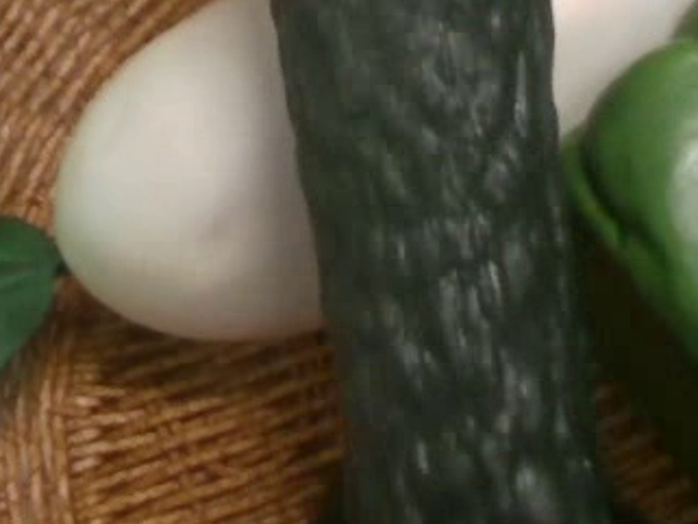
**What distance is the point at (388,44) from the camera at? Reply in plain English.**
The estimated depth of the point at (388,44) from the camera is 140 mm.

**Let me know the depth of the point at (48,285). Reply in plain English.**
Measured from the camera, the point at (48,285) is 242 mm away.

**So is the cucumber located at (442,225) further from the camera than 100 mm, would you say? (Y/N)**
Y

